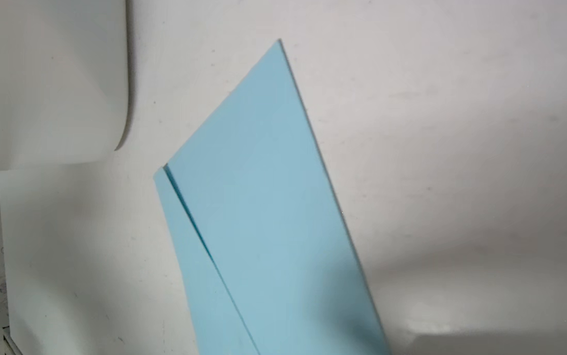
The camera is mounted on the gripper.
Guess how far point 530,202 is from the lens. Tell me briefly. Around 6.9 cm.
Which sits closer to the camera, point 524,1 or point 217,353, in this frame? Tell me briefly. Point 524,1, it seems.
Is the separation between point 142,331 and the camera under 50 cm? Yes.
Which is the more distant of point 446,80 and point 31,131? Tell me briefly. Point 31,131 is further away.
distance point 530,202 and point 142,331
Tell me briefly. That's roughly 22.8 cm.
Is point 452,210 more distant from the camera than 4 cm? Yes.
Please determine how far apart point 452,210 and point 217,353 are. Tell me briefly. Roughly 13.0 cm in a straight line.
